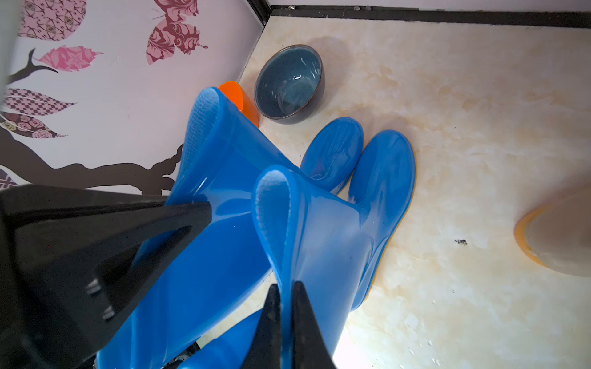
> What's the depth of the surface at column 255, row 98 in this frame (meters)? Round it.
0.41 m.
> Ranking the surface at column 326, row 327 and the surface at column 479, row 89 by distance from the camera, which comes out farther?
The surface at column 479, row 89.
> Depth reading at the surface at column 492, row 189 (meters)? Round it.
0.27 m.
> closer one? the surface at column 153, row 149 / the surface at column 426, row 113
The surface at column 426, row 113.
